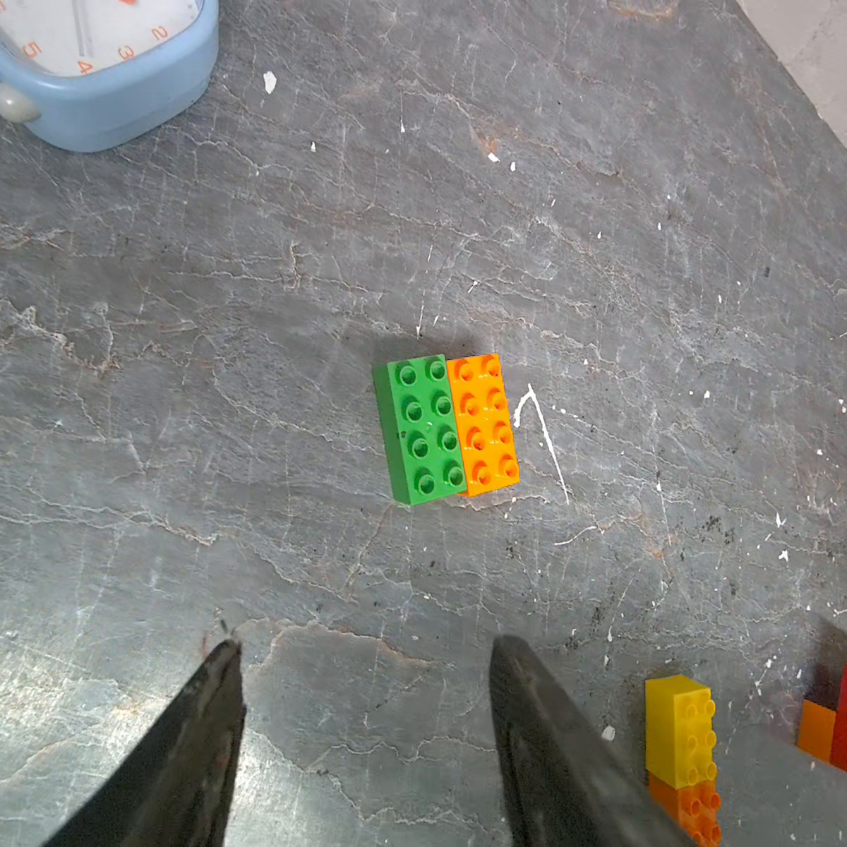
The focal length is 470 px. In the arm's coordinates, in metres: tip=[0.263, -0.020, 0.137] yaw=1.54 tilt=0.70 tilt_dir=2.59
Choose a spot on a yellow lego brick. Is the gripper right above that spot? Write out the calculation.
Yellow lego brick: pixel (680, 707)
Where the gripper would land: (261, 561)
Offset right in the image ≈ 0.236 m
Offset up in the image ≈ -0.091 m
Image right, in the arm's axes = (cos(yaw), sin(yaw)) = (cos(1.54), sin(1.54)) = (0.031, 1.000)
Image up, in the arm's axes = (-sin(yaw), cos(yaw)) = (-1.000, 0.031)
Move = offset right · image right + offset up · image up = 0.236 · (0.031, 1.000) + (-0.091) · (-1.000, 0.031) = (0.098, 0.233) m
New position = tip + move = (0.263, -0.020) + (0.098, 0.233) = (0.361, 0.213) m
Length of the move = √(0.098² + 0.233²) = 0.253 m
Lined up (within 0.02 m)? 0.253 ≥ 0.02, so no
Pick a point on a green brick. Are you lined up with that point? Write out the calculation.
Green brick: pixel (411, 386)
Where the gripper would land: (261, 561)
Offset right in the image ≈ 0.063 m
Offset up in the image ≈ 0.074 m
Image right, in the arm's axes = (cos(yaw), sin(yaw)) = (cos(1.54), sin(1.54)) = (0.031, 1.000)
Image up, in the arm's axes = (-sin(yaw), cos(yaw)) = (-1.000, 0.031)
Move = offset right · image right + offset up · image up = 0.063 · (0.031, 1.000) + 0.074 · (-1.000, 0.031) = (-0.072, 0.065) m
New position = tip + move = (0.263, -0.020) + (-0.072, 0.065) = (0.191, 0.045) m
Length of the move = √((-0.072)² + 0.065²) = 0.097 m
Lined up (within 0.02 m)? 0.097 ≥ 0.02, so no
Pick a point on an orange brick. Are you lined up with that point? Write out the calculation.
Orange brick: pixel (689, 804)
Where the gripper would land: (261, 561)
Offset right in the image ≈ 0.237 m
Offset up in the image ≈ -0.139 m
Image right, in the arm's axes = (cos(yaw), sin(yaw)) = (cos(1.54), sin(1.54)) = (0.031, 1.000)
Image up, in the arm's axes = (-sin(yaw), cos(yaw)) = (-1.000, 0.031)
Move = offset right · image right + offset up · image up = 0.237 · (0.031, 1.000) + (-0.139) · (-1.000, 0.031) = (0.146, 0.233) m
New position = tip + move = (0.263, -0.020) + (0.146, 0.233) = (0.409, 0.213) m
Length of the move = √(0.146² + 0.233²) = 0.275 m
Lined up (within 0.02 m)? 0.275 ≥ 0.02, so no
